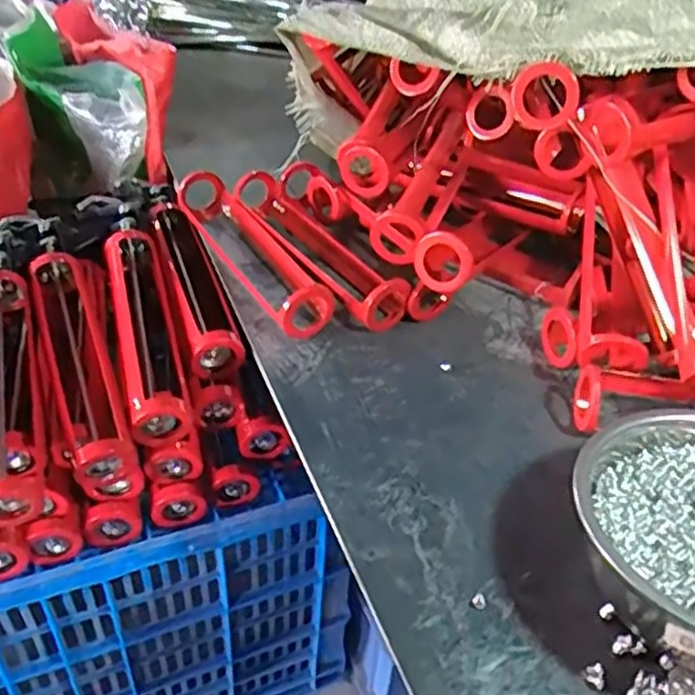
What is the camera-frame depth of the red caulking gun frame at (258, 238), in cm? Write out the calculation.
Edge pixels: (181, 181), (324, 327)
Actual size parallel to the image plane ≈ 20.3 cm
Apparent size = sqrt((324 - 181)^2 + (327 - 181)^2) = 204 px
Focal length ≈ 730 px
Distance = focal length * actual size / apparent size = 730 * 20.3 / 204 = 72.6 cm
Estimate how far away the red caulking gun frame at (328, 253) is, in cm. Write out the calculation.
Edge pixels: (258, 170), (397, 323)
Actual size parallel to the image plane ≈ 21.0 cm
Apparent size = sqrt((397 - 258)^2 + (323 - 170)^2) = 207 px
Distance = focal length * actual size / apparent size = 730 * 21.0 / 207 = 74.1 cm
